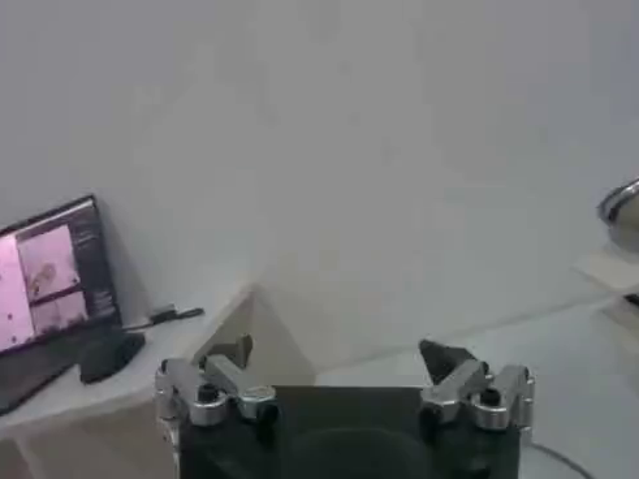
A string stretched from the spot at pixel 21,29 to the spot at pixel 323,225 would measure 26.2 inches.
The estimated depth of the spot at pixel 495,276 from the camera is 28.2 inches.
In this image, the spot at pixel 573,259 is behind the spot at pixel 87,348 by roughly 4.6 inches.
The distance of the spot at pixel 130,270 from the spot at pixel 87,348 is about 11.4 inches.
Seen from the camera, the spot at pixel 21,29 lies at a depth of 30.8 inches.
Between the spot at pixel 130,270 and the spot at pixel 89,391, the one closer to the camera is the spot at pixel 89,391.
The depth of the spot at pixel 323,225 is 29.6 inches.
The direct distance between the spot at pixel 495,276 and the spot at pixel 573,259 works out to 4.7 inches.
